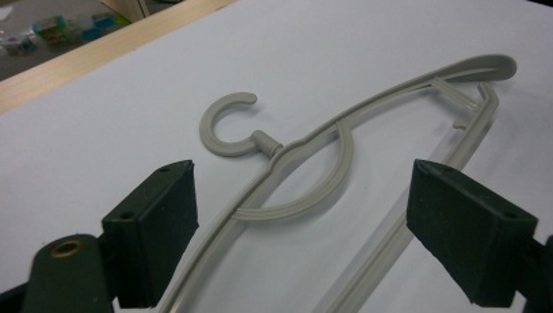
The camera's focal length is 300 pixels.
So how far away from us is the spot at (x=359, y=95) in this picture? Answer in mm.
283 millimetres
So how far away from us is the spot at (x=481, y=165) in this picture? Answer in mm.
231 millimetres
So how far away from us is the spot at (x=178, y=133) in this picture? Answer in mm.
259 millimetres
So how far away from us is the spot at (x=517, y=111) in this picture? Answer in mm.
265 millimetres
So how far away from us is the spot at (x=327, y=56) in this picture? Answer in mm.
323 millimetres
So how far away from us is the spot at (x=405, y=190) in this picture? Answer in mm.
220 millimetres
